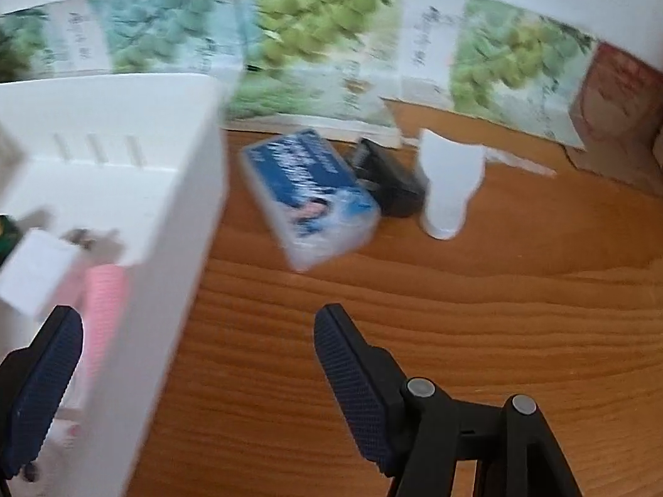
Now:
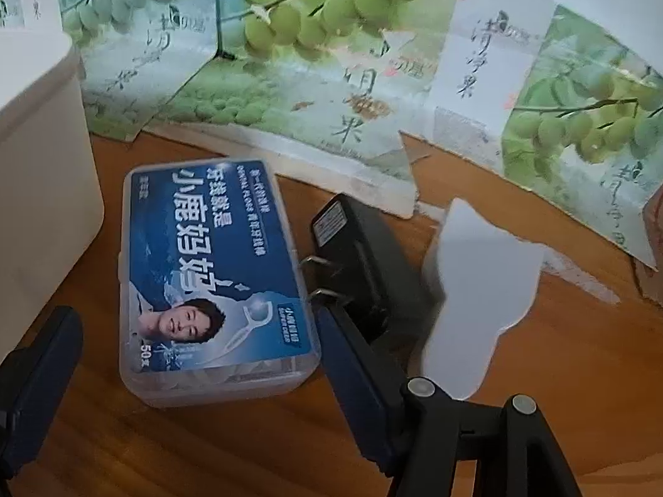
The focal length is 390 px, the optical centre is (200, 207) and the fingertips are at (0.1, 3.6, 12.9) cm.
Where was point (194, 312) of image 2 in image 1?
[314, 204]
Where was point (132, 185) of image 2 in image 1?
[247, 156]
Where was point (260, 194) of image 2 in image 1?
[320, 146]
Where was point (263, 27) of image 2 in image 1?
[276, 45]
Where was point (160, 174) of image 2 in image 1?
[262, 146]
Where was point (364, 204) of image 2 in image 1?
[375, 143]
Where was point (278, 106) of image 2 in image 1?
[302, 97]
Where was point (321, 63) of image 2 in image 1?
[319, 62]
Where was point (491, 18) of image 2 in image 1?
[425, 12]
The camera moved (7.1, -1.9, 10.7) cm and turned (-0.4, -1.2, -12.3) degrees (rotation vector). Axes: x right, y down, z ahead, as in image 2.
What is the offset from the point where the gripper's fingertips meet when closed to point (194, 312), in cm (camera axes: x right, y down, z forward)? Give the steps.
Match in image 1: (314, 204)
Lens distortion: too large to triangulate
Depth by eye ≈ 11.1 cm
Right of the camera = (x - centre x) × depth / focal length = (194 - 200) × 11.1 / 390 = -0.2 cm
Down from the camera = (y - centre y) × depth / focal length = (312 - 207) × 11.1 / 390 = 3.0 cm
From the fingertips = (right, down, depth) - fingertips = (-0.2, 3.0, 11.1) - (0.1, 3.6, 12.9) = (-0.3, -0.6, -1.8) cm
Between the fingers? maybe
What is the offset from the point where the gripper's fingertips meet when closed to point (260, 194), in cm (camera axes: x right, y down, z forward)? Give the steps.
Match in image 1: (320, 146)
Lens distortion: too large to triangulate
Depth by eye ≈ 13.9 cm
Right of the camera = (x - centre x) × depth / focal length = (260 - 200) × 13.9 / 390 = 2.1 cm
Down from the camera = (y - centre y) × depth / focal length = (194 - 207) × 13.9 / 390 = -0.5 cm
From the fingertips = (right, down, depth) - fingertips = (2.1, -0.5, 13.9) - (0.1, 3.6, 12.9) = (2.0, -4.1, 1.0) cm
Between the fingers? no
